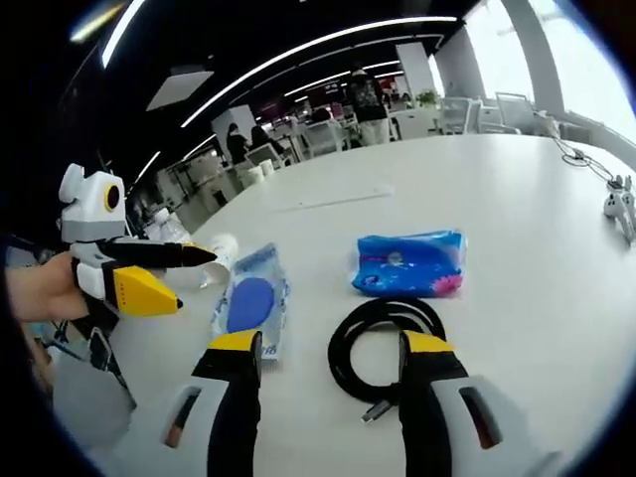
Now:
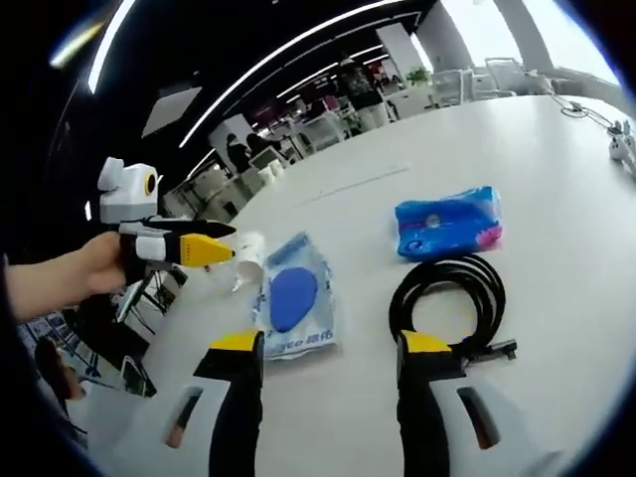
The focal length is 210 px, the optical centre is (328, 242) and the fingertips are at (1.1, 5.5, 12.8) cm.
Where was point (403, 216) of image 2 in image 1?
[366, 249]
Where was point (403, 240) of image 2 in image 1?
[362, 273]
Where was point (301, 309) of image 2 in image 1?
[255, 320]
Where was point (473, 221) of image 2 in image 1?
[434, 266]
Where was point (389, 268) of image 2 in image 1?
[341, 298]
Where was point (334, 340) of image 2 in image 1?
[276, 356]
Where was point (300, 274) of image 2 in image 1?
[261, 286]
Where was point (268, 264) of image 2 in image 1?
[236, 269]
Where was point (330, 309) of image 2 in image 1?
[280, 326]
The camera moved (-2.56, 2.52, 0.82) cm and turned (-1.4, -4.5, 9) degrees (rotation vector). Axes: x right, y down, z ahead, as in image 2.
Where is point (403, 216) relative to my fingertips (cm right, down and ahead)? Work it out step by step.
In image 1: (366, 249)
Lens distortion: too large to triangulate
Depth ~ 24.3 cm
Right of the camera ~ 9.2 cm
Down from the camera ~ -3.2 cm
From the fingertips = (right, down, depth) - fingertips = (9.2, -3.2, 24.3) - (1.1, 5.5, 12.8) = (8.1, -8.7, 11.5) cm
Between the fingers? no
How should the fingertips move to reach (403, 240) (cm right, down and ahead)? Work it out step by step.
In image 1: (362, 273)
Lens distortion: too large to triangulate
Depth ~ 24.4 cm
Right of the camera ~ 9.2 cm
Down from the camera ~ -0.2 cm
From the fingertips = (right, down, depth) - fingertips = (9.2, -0.2, 24.4) - (1.1, 5.5, 12.8) = (8.1, -5.7, 11.6) cm
Between the fingers? no
